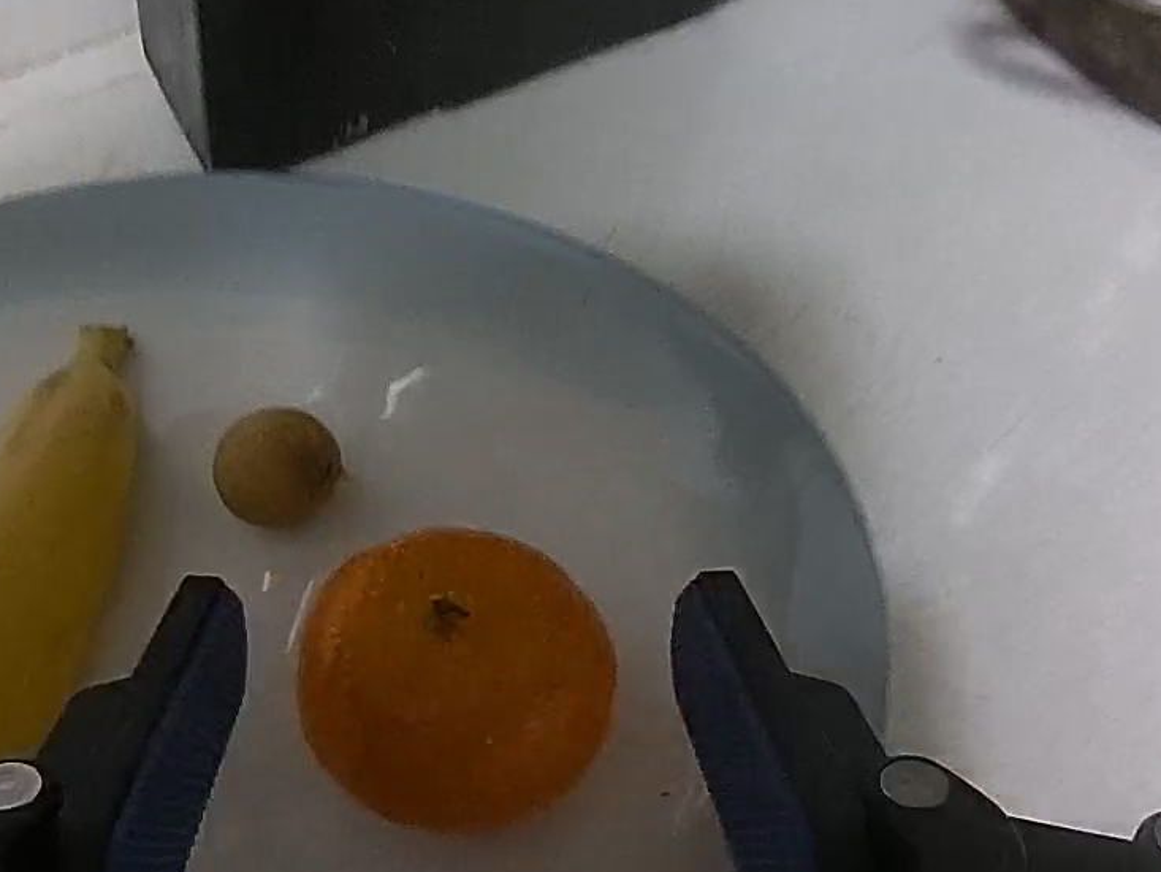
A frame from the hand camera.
To set a block down between the small brown fruit @ [279, 466] and the small orange @ [455, 660] in the image, which side of the small brown fruit @ [279, 466] should it go on, left or right? Format: JSON
=> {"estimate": "right"}
Which side of centre would the small brown fruit @ [279, 466] appear on in a copy of this photo wrongly mirrored left-to-right twice, right or left? Format: JSON
=> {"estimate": "left"}
Shooting from very close at one fixed distance, which of the small brown fruit @ [279, 466] or the small orange @ [455, 660] would need more photos stitched together to cover all of it? Format: JSON
=> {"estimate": "the small orange"}
If a report wrongly lists one of the small orange @ [455, 660] or the small brown fruit @ [279, 466] as the larger, which one does it list? Format: JSON
=> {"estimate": "the small brown fruit"}
